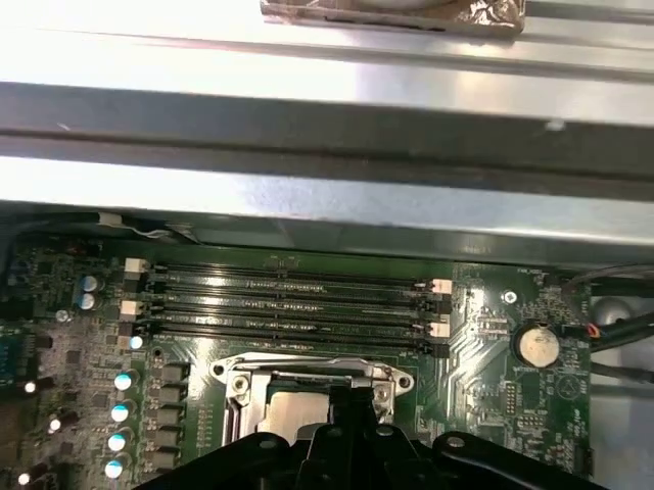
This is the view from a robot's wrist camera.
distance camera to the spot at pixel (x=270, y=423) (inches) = 7.7
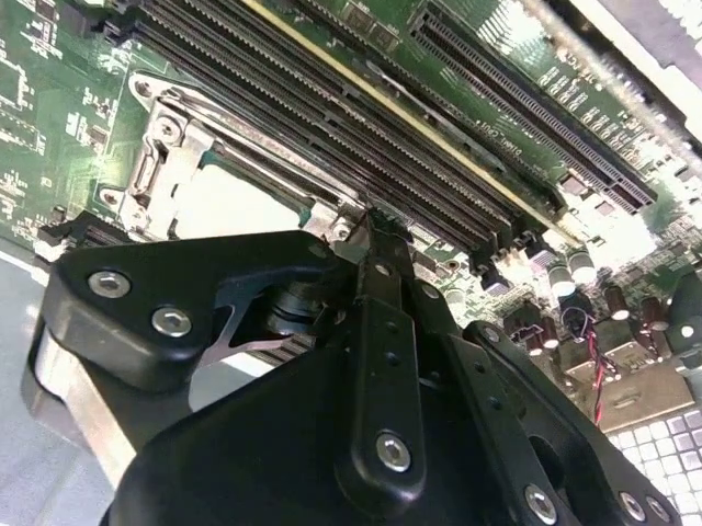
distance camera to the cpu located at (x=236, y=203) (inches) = 6.2
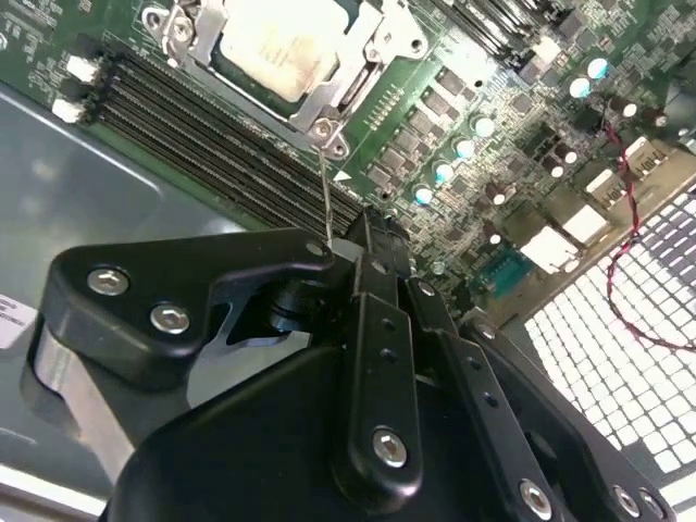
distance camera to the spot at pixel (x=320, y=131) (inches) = 7.6
